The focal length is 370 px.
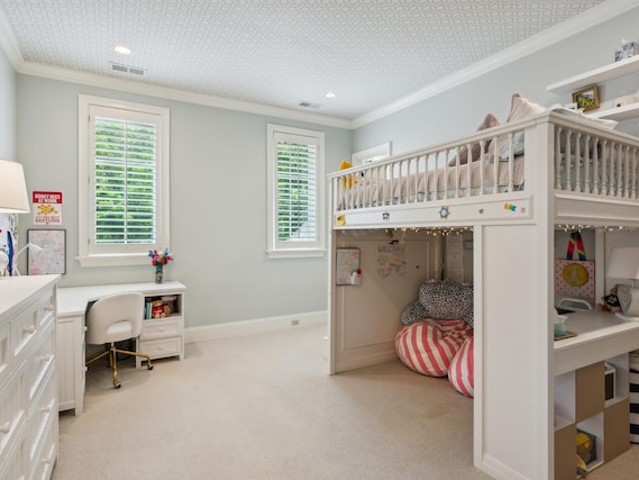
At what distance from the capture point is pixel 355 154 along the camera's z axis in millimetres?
5166

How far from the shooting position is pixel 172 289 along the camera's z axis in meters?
3.54

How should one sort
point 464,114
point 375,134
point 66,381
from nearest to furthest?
point 66,381, point 464,114, point 375,134

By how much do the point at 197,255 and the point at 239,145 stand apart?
139cm

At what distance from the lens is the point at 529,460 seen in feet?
5.51

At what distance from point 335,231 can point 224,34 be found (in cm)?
181

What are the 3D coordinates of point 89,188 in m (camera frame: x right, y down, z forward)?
(-2.25, -0.51, 3.68)

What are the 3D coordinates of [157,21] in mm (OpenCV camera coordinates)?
(-1195, -1613, 2771)

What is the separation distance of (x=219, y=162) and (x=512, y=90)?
122 inches

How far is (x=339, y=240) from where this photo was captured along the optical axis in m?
3.30

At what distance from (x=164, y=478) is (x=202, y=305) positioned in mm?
2479

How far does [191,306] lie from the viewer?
4.17 meters

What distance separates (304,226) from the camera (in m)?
4.90

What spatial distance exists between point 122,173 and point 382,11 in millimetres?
2887

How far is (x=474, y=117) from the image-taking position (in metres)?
3.49

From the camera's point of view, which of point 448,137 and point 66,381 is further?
point 448,137

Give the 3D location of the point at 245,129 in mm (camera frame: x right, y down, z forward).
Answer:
(-892, -1329, 4495)

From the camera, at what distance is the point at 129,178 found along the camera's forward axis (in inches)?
151

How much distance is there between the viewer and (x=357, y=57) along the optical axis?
10.8 ft

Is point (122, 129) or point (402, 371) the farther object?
point (122, 129)

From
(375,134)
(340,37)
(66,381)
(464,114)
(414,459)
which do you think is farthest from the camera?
(375,134)

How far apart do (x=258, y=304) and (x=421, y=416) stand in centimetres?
259

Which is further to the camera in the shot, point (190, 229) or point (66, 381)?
point (190, 229)
